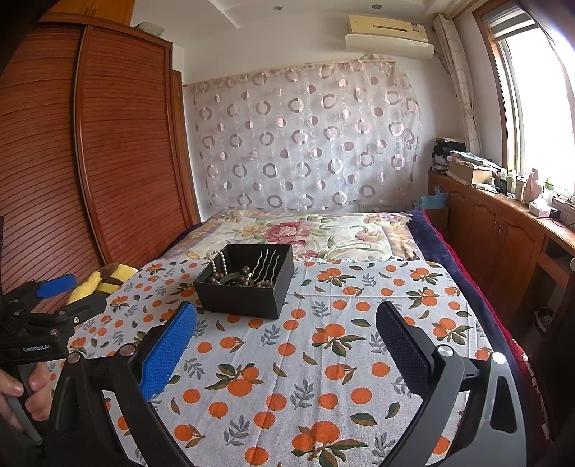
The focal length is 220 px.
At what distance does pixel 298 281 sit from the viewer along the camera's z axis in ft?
1.255

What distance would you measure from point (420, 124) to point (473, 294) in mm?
1804

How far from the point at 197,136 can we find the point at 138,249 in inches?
64.17

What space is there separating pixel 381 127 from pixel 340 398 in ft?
7.065

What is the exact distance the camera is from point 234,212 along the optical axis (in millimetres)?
1549

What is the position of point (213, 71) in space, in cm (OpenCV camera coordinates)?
(-77.7, -182.3, 174.4)

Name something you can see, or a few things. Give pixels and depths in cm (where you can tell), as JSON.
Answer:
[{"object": "wooden cabinet", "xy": [503, 230]}, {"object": "box", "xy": [241, 298], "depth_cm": 29.5}]

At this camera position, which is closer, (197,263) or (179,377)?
(179,377)

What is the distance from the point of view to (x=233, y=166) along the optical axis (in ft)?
7.096

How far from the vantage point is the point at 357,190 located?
2.066 meters

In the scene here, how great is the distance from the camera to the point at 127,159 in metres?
0.850

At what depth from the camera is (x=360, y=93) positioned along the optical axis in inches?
64.32

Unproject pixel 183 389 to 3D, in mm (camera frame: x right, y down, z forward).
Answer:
(-120, 171, 195)

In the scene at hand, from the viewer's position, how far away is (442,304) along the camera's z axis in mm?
270

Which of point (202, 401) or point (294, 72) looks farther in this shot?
point (294, 72)

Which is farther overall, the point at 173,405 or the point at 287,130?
the point at 287,130

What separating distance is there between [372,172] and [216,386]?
2.142m

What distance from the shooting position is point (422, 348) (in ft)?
0.207
